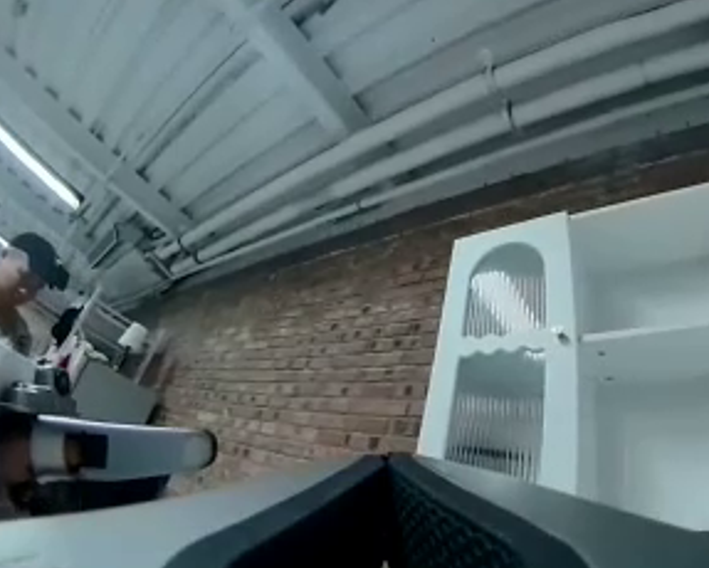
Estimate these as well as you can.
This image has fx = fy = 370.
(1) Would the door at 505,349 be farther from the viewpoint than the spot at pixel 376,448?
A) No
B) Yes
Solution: A
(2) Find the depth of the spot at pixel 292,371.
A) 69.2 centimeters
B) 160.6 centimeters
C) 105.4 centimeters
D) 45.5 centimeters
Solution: B
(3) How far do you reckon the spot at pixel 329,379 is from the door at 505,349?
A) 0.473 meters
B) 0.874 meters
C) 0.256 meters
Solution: B
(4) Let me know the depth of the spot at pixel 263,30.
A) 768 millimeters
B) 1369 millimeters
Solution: B
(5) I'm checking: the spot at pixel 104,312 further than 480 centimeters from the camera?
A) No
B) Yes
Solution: A
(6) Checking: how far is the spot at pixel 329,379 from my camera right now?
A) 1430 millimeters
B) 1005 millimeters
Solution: A
